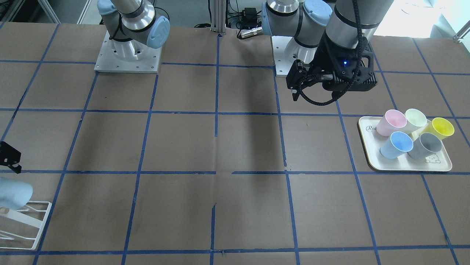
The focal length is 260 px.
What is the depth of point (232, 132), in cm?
93.4
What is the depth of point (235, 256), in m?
0.729
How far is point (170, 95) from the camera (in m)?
1.000
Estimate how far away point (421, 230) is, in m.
0.792
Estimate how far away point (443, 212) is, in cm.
82.6
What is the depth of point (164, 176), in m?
0.836
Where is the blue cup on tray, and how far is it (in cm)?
(399, 143), 89.5 cm
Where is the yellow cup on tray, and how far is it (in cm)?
(439, 126), 92.3 cm
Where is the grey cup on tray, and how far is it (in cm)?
(426, 144), 88.8 cm
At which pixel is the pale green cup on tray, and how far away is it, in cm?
(415, 119), 93.7 cm
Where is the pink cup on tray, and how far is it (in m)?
(393, 119), 0.936 m
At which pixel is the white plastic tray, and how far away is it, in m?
(440, 160), 0.909 m
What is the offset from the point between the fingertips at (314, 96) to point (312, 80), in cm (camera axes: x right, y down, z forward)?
-2.8, -2.2, -7.4
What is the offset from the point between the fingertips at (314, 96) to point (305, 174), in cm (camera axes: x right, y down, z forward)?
5.7, 22.0, 28.5
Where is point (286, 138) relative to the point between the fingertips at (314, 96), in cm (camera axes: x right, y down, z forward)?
0.7, 10.1, 35.2
